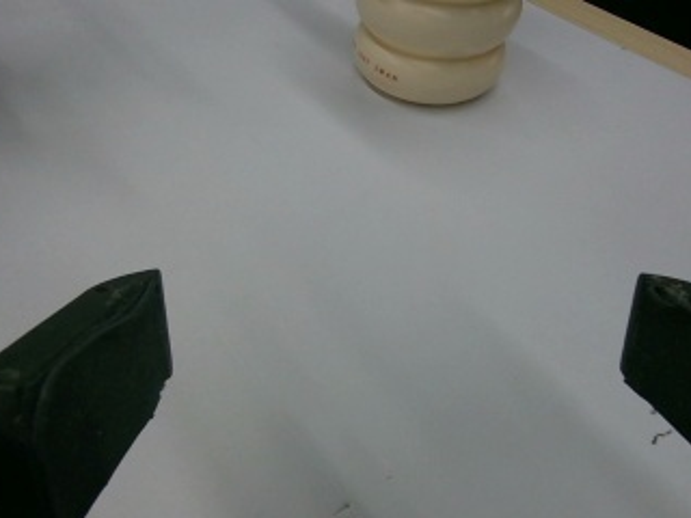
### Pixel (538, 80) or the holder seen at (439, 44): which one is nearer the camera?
The holder seen at (439, 44) is nearer the lens.

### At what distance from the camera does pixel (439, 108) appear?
That's 0.304 m.

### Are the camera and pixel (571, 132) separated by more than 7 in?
yes

